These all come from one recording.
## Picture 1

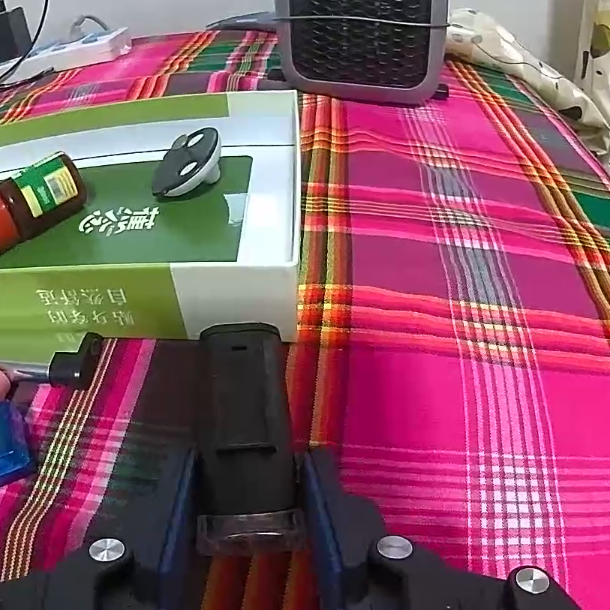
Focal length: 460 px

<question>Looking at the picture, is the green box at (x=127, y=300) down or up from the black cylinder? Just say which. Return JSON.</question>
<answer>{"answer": "up"}</answer>
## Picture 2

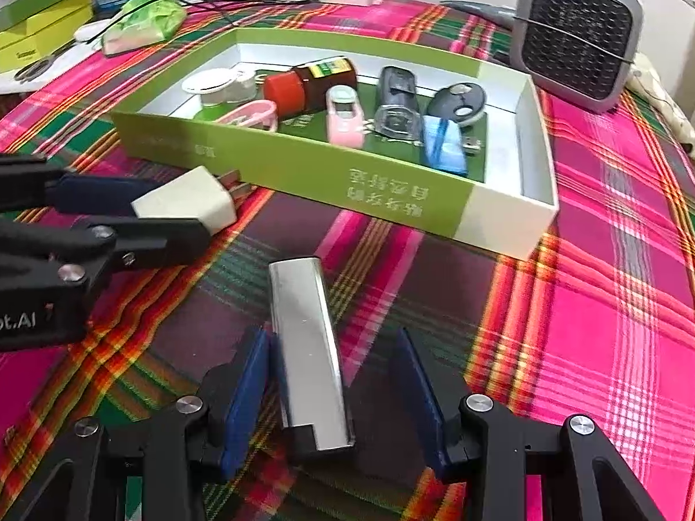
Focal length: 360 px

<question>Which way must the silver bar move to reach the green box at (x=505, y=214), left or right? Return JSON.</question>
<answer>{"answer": "right"}</answer>
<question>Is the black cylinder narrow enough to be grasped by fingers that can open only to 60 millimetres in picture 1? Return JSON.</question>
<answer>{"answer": true}</answer>
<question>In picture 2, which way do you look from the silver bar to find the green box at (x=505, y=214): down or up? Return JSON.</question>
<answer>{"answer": "up"}</answer>
